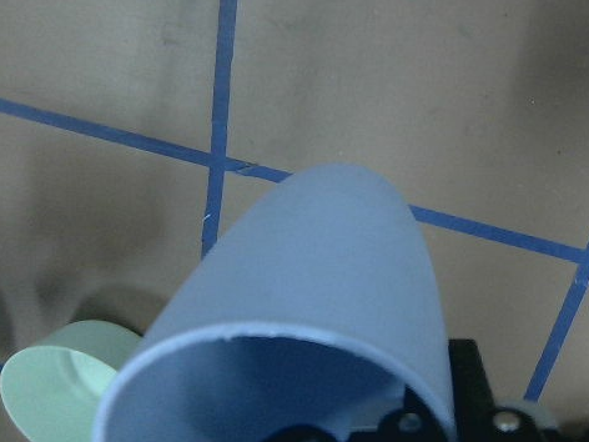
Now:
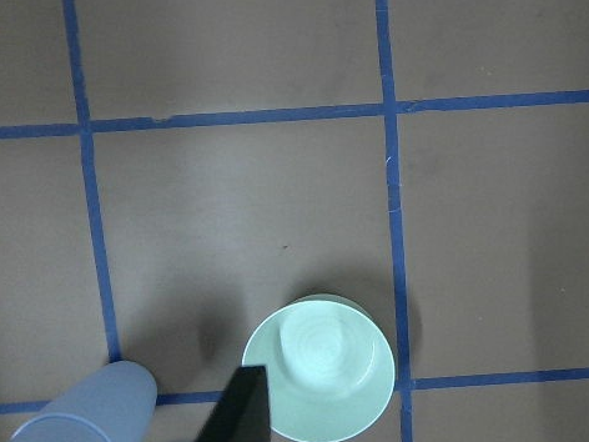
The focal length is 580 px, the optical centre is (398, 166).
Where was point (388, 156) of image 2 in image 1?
[208, 213]
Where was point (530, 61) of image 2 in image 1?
[405, 165]
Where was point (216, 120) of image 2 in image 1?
[11, 109]
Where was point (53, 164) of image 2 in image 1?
out of view
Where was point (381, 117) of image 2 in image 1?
[205, 167]
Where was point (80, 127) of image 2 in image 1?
out of view
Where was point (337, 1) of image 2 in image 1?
[169, 12]
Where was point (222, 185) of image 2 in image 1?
[16, 181]
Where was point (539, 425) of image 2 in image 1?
out of view
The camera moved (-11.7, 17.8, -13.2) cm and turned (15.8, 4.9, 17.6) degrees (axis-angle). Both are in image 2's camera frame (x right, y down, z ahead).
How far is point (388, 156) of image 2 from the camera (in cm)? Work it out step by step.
Match in image 1: (208, 213)
Lens distortion: small
With the camera's turn undone = (208, 213) rotated by (-15.8, -4.9, -17.6) degrees = (186, 456)
Disparity in y = 456 − 156 = 300 px
Pixels from centre = 456 − 166 = 290 px
Depth = (focal length × move down − pixels from centre × move ahead) ÷ disparity = (580 × 17.8 − 290 × (-13.2)) ÷ 300 = (10324 − (-3828)) ÷ 300 = 14152 ÷ 300 = 47.2 cm
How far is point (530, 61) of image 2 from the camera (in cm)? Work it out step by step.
Match in image 1: (405, 165)
Lens distortion: small
With the camera's turn undone = (405, 165) rotated by (-15.8, -4.9, -17.6) degrees = (380, 332)
Disparity in y = 332 − 61 = 271 px
Pixels from centre = 332 − 166 = 166 px
Depth = (focal length × move down − pixels from centre × move ahead) ÷ disparity = (580 × 17.8 − 166 × (-13.2)) ÷ 271 = (10324 − (-2191.2)) ÷ 271 = 12515.2 ÷ 271 = 46.2 cm
